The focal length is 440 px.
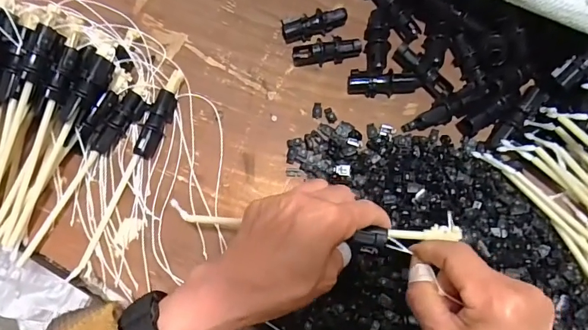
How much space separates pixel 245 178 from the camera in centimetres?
42.0

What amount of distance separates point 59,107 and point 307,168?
0.229 m

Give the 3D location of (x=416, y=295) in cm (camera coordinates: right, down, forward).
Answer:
(7.7, 8.2, 28.0)

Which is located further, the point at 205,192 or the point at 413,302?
the point at 205,192

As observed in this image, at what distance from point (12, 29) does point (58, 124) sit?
85 millimetres

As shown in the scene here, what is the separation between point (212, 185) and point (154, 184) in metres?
0.055

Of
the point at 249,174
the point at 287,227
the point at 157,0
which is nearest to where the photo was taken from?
the point at 287,227

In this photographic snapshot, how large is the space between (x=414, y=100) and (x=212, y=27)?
0.223 metres

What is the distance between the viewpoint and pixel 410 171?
397 millimetres

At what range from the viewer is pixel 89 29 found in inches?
16.15

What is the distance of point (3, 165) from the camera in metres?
0.389

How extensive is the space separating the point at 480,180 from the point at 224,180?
23.6 cm

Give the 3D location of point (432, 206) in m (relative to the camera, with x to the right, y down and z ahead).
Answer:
(0.119, 0.036, 0.382)

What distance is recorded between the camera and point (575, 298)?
37.2 centimetres

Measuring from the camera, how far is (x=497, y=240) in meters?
0.368

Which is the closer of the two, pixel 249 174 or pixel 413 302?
pixel 413 302

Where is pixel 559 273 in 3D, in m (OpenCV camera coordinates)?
(0.223, 0.092, 0.374)

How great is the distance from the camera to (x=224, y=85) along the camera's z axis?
0.448 metres

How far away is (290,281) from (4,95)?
0.998 feet

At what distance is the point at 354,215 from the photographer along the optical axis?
29.2 centimetres

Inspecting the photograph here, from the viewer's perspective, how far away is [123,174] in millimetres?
416

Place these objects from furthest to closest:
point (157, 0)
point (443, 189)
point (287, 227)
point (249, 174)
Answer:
point (157, 0), point (249, 174), point (443, 189), point (287, 227)
